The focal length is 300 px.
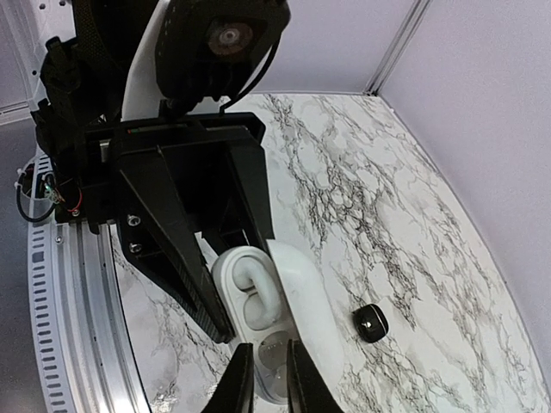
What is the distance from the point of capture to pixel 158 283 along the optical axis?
0.425 ft

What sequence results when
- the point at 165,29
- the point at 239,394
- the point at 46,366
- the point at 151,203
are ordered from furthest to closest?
the point at 46,366 > the point at 151,203 > the point at 165,29 > the point at 239,394

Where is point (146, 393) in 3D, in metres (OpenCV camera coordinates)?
(-0.136, 0.213, 0.268)

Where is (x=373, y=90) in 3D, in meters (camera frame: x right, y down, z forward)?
(0.317, -0.342, 0.815)

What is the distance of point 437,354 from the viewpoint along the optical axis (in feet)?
1.244

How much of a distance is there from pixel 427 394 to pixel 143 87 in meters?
0.499

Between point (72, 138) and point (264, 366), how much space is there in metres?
0.340

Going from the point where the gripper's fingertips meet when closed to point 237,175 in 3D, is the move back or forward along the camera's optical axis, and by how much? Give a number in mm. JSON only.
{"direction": "forward", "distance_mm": 36}

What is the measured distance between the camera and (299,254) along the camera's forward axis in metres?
0.103

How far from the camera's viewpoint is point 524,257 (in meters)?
0.482

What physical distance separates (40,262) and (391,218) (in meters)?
0.570

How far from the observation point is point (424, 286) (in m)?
0.446

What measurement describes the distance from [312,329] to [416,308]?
0.417 m

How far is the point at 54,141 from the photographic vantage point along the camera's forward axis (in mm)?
287

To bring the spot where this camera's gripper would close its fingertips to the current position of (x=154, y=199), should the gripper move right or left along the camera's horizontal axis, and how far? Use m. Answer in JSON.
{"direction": "left", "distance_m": 0.044}

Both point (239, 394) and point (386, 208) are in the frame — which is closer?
point (239, 394)

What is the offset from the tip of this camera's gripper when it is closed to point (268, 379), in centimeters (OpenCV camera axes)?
(-0.1, 1.3, 0.3)

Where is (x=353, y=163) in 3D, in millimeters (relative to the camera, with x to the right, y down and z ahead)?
(169, -81, 568)

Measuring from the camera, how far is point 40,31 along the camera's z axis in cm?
16.3

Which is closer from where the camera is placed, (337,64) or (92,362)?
(92,362)

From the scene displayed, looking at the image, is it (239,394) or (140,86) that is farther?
(140,86)

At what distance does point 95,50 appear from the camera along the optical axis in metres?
0.141

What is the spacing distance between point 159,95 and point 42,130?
0.271 metres

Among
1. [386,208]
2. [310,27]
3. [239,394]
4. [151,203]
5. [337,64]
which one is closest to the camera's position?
[239,394]

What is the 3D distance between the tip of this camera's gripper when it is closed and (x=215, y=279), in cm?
3.4

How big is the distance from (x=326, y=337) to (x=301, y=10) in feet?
2.094

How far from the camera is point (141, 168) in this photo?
10.9 cm
